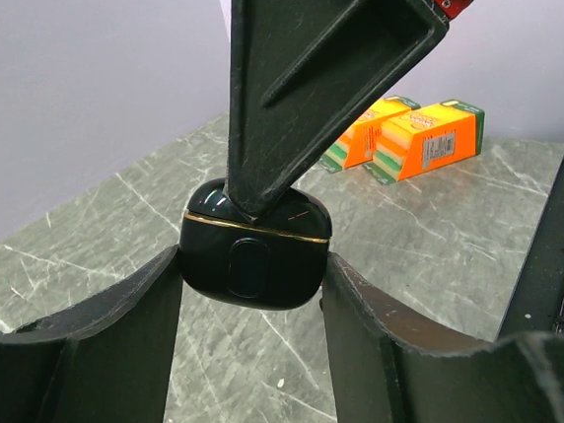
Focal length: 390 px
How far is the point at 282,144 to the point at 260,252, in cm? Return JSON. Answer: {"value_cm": 3.7}
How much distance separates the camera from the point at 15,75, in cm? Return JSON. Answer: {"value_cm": 59.2}
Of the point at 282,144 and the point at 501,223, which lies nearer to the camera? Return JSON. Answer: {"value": "point at 282,144"}
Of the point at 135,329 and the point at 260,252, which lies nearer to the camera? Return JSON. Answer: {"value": "point at 135,329"}
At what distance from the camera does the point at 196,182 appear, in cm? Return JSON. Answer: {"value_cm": 66.7}
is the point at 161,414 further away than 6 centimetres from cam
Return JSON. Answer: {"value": true}
